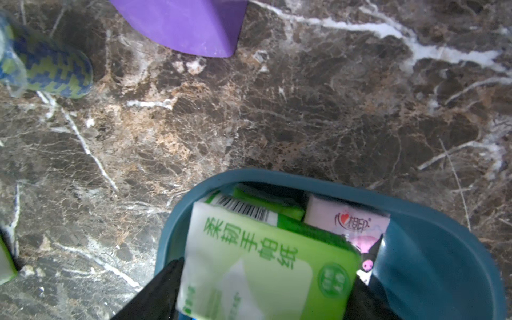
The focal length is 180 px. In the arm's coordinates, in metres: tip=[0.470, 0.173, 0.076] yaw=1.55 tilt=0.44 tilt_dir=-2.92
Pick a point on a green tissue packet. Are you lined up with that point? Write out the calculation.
Green tissue packet: pixel (249, 249)
Spot straight below the gripper: (254, 266)
Error right in the picture ≈ 0.001 m
Error up in the picture ≈ 0.023 m
Picture right, in the arm's axes = (cos(yaw), sin(yaw)) = (cos(1.55), sin(1.55)) = (0.021, 1.000)
Picture up, in the arm's axes = (-sin(yaw), cos(yaw)) = (-1.000, 0.021)
Move = error right × picture right + error up × picture up = 0.001 × (0.021, 1.000) + 0.023 × (-1.000, 0.021) = (-0.023, 0.001) m
Goal = tip + move = (0.470, 0.173) + (-0.023, 0.001) = (0.447, 0.174) m
Length of the move = √((-0.023)² + 0.001²) = 0.023 m
Lined up (within 0.02 m)? 0.023 ≥ 0.02, so no
